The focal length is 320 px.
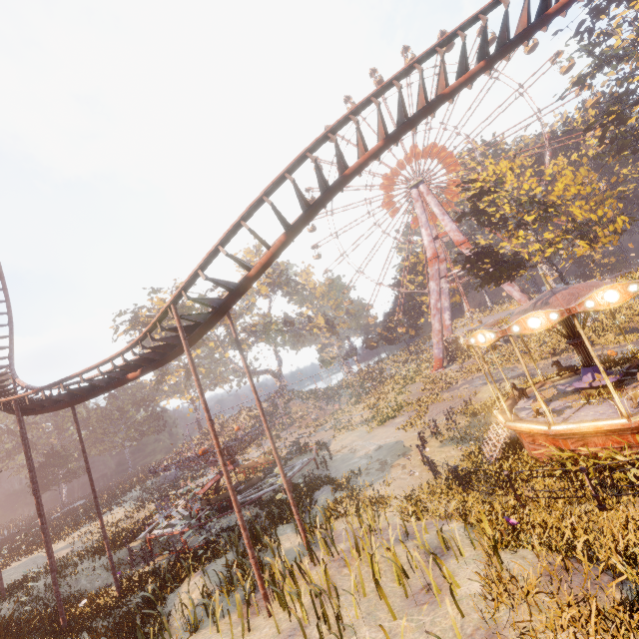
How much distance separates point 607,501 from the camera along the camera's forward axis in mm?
9062

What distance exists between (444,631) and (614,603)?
9.31ft

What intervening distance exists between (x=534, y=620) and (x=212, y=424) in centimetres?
828

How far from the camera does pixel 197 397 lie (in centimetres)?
5450

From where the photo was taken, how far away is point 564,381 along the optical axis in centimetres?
1530

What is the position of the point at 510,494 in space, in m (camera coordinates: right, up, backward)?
(6.64, -6.09, -11.10)

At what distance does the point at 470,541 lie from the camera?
8.59m

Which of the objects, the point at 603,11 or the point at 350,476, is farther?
the point at 603,11

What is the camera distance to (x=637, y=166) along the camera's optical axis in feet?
153

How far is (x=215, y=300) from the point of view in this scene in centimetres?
1070

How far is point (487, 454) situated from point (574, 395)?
422cm

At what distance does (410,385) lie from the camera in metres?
41.6

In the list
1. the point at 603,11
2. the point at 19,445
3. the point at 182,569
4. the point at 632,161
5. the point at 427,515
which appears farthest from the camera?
the point at 19,445

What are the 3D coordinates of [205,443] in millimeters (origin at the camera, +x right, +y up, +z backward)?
(-19590, -21301, -54750)

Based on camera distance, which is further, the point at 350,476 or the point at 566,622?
the point at 350,476

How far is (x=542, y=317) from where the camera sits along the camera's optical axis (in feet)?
33.7

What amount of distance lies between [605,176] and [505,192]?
131 feet

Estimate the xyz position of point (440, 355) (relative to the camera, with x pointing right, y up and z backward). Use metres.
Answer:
(17.42, -5.23, -45.88)

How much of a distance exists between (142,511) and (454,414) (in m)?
27.4

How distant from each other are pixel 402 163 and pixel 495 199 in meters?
26.1

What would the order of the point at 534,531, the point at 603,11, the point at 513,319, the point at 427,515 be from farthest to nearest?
the point at 603,11
the point at 513,319
the point at 427,515
the point at 534,531

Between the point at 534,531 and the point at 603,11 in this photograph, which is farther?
the point at 603,11

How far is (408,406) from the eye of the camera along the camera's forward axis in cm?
2948
